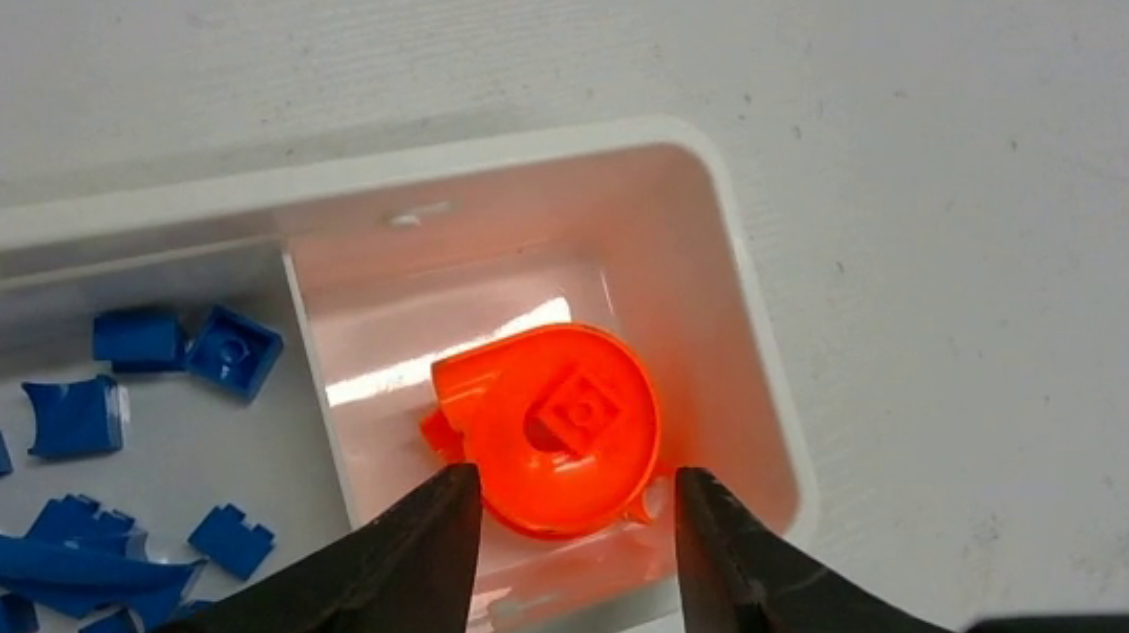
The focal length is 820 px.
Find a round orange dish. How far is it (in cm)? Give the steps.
Position in the image: (552, 405)
Opposite edges: (445, 457), (658, 409)
Apparent size = √((658 - 445)² + (457 - 409)²) = 218 px
Actual size ≈ 5.0 cm
Distance from the camera = focal length × actual size / apparent size = 820 × 5.0 / 218 = 18.8 cm
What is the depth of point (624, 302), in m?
0.221
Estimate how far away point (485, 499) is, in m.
0.179
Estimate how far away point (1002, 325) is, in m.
0.271
